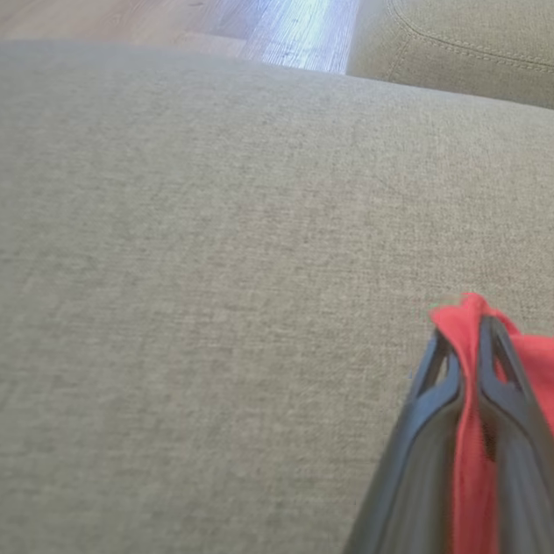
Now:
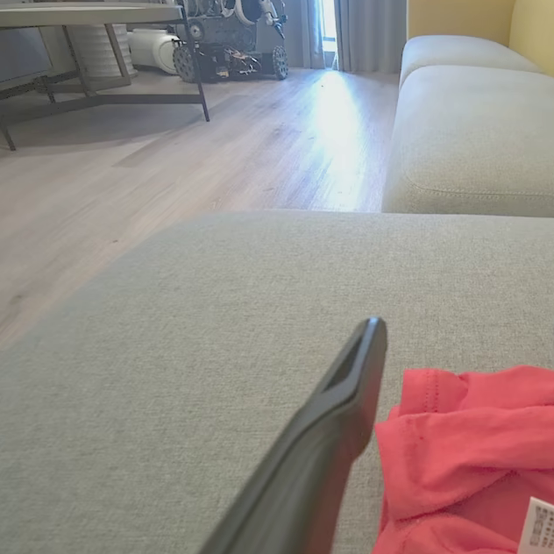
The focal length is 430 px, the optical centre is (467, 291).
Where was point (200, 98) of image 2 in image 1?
out of view
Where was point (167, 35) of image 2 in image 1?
out of view
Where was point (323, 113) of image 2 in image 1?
out of view
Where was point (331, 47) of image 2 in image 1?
out of view
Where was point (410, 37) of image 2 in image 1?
out of view
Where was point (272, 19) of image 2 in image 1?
out of view
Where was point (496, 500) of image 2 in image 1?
out of view
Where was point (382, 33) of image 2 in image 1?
out of view
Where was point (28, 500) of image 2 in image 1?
out of view
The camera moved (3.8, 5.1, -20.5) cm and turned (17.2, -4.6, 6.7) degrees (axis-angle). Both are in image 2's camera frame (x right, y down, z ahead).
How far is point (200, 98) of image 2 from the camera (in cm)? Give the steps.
Same point in image 1: out of view, so can't triangulate
Depth ≈ 190.4 cm
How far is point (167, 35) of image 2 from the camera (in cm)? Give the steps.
Same point in image 1: out of view, so can't triangulate
Depth ≈ 265.3 cm
